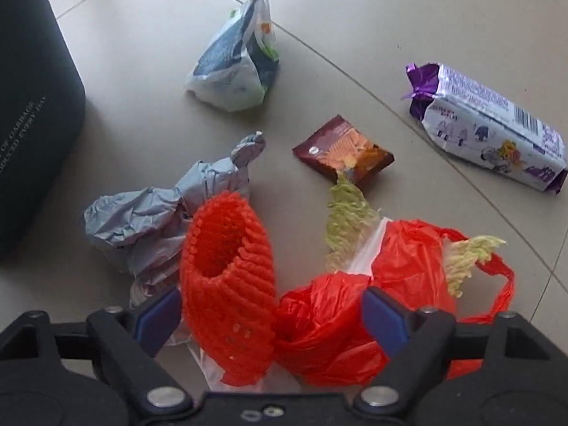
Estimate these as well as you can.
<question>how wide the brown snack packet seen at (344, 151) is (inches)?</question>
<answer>roughly 2.3 in</answer>
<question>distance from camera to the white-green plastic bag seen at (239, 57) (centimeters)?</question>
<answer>The camera is 23.8 cm from the white-green plastic bag seen at (239, 57).</answer>
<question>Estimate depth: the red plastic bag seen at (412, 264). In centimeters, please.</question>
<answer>It's about 19.3 cm away.</answer>
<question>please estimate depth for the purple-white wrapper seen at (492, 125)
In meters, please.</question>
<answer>I'd estimate 0.267 m.</answer>
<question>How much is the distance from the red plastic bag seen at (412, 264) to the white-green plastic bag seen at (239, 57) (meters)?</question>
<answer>It comes to 0.177 m.</answer>
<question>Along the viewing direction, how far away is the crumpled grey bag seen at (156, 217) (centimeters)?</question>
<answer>Its depth is about 20.8 cm.</answer>
